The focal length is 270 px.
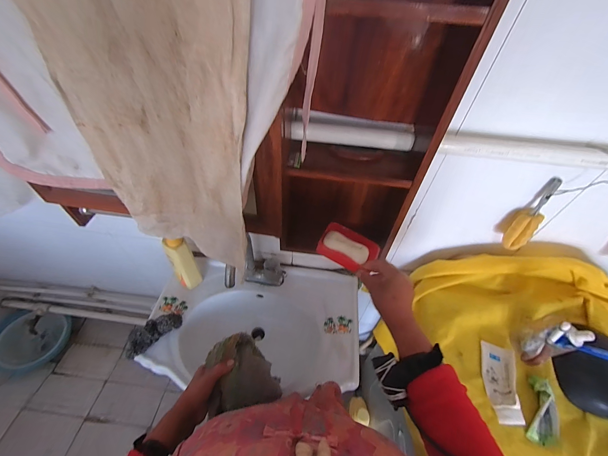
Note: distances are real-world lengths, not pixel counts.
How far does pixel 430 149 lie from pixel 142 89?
0.392 m

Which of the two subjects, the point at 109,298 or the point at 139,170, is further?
the point at 109,298

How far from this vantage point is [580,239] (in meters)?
0.703

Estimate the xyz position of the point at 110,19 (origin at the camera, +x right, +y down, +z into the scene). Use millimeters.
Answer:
(-198, -214, 278)

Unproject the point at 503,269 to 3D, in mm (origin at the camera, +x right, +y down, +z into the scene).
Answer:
(487, 100, 662)

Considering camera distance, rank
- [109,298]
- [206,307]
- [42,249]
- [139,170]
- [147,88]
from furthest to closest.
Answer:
1. [109,298]
2. [42,249]
3. [206,307]
4. [139,170]
5. [147,88]

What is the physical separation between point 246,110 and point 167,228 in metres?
0.327

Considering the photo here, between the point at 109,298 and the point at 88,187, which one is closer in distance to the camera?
the point at 88,187

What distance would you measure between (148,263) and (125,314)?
34.7 centimetres

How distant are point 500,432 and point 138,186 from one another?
31.48 inches

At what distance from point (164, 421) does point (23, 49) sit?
0.570 meters

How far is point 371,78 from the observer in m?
0.435

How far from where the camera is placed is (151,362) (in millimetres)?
711

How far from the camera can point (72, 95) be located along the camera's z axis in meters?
0.343

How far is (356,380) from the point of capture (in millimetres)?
694

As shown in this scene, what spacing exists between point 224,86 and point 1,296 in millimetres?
1922

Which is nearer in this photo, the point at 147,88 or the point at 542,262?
the point at 147,88

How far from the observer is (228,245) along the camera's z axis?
1.609 ft

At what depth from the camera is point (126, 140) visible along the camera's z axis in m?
0.384

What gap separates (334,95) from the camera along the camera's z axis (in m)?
0.464

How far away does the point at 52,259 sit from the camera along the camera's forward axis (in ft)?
4.352

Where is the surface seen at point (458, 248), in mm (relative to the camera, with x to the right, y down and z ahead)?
(417, 56, 731)

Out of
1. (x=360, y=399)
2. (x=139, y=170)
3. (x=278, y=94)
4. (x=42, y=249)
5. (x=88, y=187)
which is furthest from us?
(x=42, y=249)
